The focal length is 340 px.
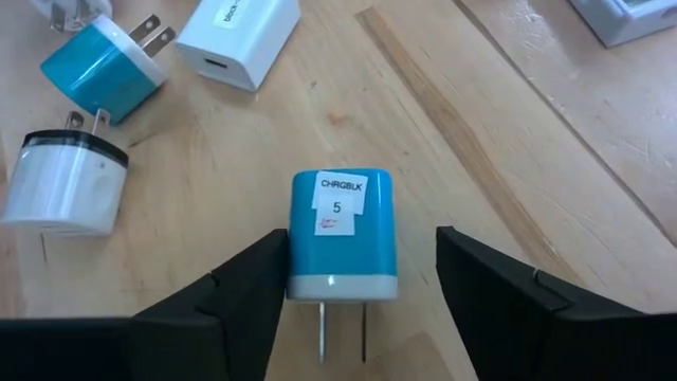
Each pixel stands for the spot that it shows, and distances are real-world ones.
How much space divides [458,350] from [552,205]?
0.207 ft

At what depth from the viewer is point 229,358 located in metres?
0.06

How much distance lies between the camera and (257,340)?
0.08 meters

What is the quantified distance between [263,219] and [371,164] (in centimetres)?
4.9

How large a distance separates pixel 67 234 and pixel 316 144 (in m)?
0.11

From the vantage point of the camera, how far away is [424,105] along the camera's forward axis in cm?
14.7

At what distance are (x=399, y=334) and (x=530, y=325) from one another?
6.3 cm

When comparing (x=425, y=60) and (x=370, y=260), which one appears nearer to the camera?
(x=370, y=260)

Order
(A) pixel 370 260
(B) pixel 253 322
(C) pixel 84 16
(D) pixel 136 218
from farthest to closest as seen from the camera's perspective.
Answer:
(C) pixel 84 16 → (D) pixel 136 218 → (A) pixel 370 260 → (B) pixel 253 322

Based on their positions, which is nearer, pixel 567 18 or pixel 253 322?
pixel 253 322

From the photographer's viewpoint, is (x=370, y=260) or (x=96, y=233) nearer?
(x=370, y=260)

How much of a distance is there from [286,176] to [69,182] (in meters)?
0.08

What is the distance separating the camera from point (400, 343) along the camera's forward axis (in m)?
0.12

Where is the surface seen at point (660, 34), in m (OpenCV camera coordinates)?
(0.137, -0.065, 0.145)

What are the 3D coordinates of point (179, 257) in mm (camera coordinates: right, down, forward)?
(-63, 27, 138)

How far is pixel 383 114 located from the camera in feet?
0.48

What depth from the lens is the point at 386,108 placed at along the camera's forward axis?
0.15 metres

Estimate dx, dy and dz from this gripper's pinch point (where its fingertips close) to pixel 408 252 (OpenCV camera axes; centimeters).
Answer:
(1.6, 0.5, 1.9)

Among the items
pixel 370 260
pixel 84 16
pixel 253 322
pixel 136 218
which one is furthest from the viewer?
pixel 84 16

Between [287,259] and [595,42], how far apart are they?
15.8 centimetres

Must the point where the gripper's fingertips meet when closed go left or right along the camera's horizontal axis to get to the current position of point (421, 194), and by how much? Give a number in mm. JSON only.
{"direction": "right", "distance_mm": 22}

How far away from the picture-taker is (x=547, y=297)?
0.06 metres

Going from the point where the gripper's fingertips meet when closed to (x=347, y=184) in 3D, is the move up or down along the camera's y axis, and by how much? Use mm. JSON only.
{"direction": "up", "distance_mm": 20}

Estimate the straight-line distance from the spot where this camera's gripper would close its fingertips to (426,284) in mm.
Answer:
30

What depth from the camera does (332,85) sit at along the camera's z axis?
0.16 metres

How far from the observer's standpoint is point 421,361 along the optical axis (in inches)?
4.54

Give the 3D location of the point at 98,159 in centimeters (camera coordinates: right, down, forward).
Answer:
(-9.1, -1.1, 13.2)
